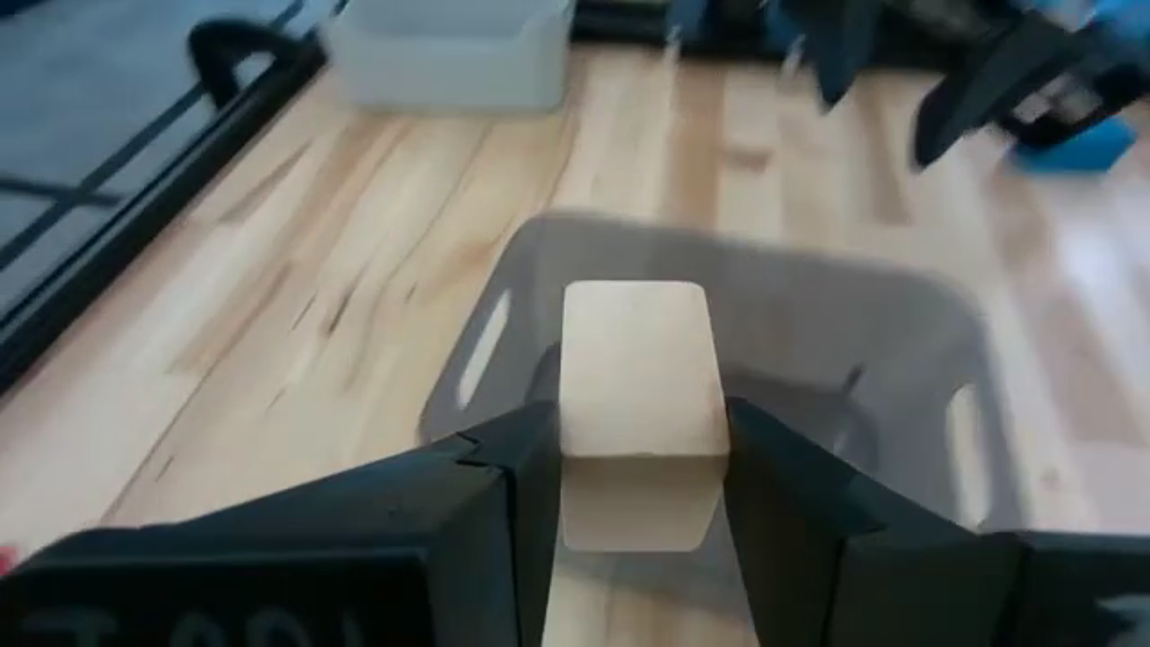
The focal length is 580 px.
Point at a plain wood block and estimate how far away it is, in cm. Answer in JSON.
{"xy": [633, 412], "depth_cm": 10.2}
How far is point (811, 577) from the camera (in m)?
0.07
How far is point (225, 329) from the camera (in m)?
0.33
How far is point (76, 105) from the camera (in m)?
2.01
